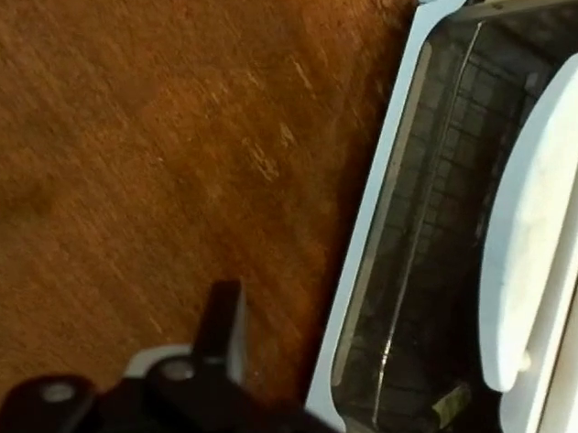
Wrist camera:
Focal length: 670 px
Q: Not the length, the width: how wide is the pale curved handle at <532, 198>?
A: 2.8 centimeters
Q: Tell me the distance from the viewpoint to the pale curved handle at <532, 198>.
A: 26.4 centimeters
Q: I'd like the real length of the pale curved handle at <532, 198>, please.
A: 13.4 centimeters
